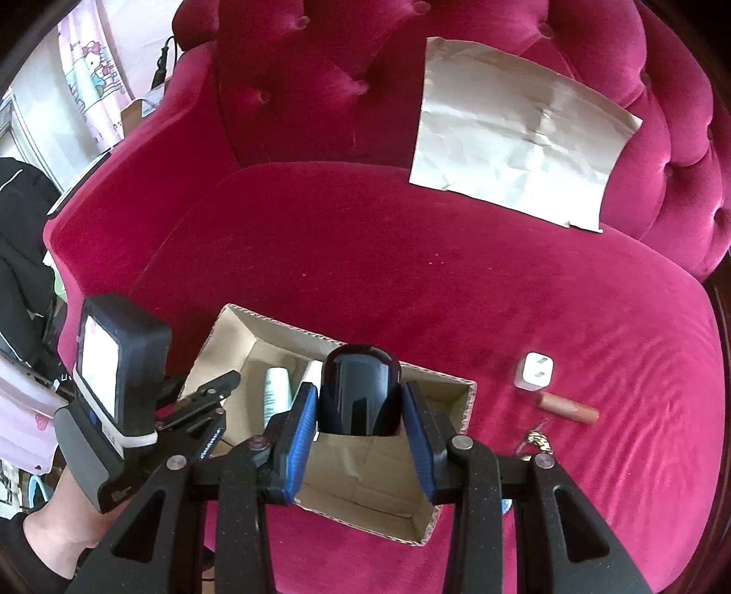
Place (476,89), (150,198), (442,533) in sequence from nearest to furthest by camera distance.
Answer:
(442,533) → (476,89) → (150,198)

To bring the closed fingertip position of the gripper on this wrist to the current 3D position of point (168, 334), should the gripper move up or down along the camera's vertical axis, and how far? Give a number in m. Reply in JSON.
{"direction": "up", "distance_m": 0.027}

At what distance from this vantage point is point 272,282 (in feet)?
1.013

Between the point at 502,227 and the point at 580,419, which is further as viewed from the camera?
the point at 502,227

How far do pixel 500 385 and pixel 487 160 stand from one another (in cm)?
30.1

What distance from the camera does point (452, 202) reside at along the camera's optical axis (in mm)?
339

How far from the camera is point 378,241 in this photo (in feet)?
1.047

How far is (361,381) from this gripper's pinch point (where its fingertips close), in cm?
2.3

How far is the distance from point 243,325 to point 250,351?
1.34 inches

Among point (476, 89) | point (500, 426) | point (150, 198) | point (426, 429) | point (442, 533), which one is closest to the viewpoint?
point (426, 429)

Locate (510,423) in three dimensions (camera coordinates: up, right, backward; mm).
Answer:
(-97, 135, -213)

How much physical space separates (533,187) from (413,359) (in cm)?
30.3

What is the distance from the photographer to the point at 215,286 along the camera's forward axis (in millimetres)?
316

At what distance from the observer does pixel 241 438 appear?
0.743 feet

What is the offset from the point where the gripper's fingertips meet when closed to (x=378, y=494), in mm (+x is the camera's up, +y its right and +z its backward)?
(-111, 14, -67)

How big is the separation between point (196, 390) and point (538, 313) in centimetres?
33.8

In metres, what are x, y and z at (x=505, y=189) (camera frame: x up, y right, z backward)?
(0.176, 0.202, -0.327)

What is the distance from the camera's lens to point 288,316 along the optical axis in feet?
0.937

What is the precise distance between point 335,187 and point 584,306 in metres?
0.369

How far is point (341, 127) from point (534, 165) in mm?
302

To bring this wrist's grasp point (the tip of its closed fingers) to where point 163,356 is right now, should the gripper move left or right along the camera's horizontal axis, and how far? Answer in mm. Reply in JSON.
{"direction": "left", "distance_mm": 104}

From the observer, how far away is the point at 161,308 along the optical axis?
0.313m

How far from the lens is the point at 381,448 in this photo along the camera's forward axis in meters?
0.215

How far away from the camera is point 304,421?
9.0 centimetres

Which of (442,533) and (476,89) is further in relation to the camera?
(476,89)

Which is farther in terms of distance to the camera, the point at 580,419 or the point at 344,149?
the point at 344,149

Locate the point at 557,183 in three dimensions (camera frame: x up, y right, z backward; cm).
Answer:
(19.0, 28.5, -29.9)
